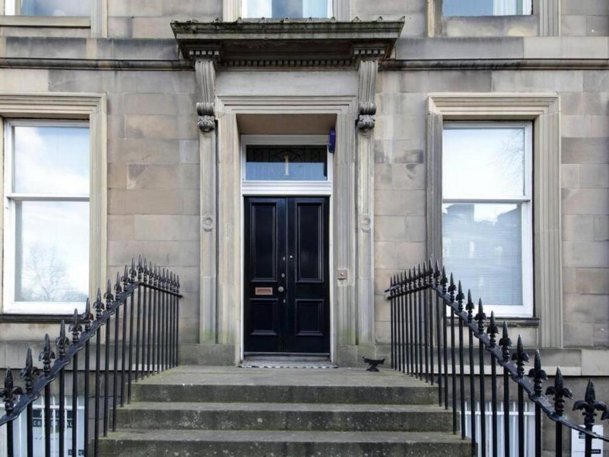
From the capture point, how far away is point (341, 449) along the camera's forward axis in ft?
14.5

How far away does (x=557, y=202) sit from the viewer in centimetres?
678

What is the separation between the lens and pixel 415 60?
688 centimetres

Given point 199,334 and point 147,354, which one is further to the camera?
point 199,334

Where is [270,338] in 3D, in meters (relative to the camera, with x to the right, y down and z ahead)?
(-0.45, 1.47, 7.52)

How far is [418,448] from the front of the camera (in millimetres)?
4375

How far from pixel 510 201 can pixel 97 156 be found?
5.14 meters

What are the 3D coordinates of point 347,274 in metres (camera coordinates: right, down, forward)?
(0.52, 0.55, 6.75)

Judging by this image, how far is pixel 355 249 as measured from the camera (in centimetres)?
676

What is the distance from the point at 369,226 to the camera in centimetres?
675

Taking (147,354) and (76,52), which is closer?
(147,354)

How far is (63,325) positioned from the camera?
12.2 ft

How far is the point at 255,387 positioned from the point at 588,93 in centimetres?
531

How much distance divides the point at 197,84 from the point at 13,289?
135 inches

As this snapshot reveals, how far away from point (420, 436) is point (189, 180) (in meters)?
4.01

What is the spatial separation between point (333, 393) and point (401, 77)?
12.9ft

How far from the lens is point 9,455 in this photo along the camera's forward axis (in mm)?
3399

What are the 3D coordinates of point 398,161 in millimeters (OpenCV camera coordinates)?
(1145, -818, 6887)

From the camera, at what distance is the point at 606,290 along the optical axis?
6.77 m

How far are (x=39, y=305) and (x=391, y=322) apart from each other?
433 cm

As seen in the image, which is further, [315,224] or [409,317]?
[315,224]
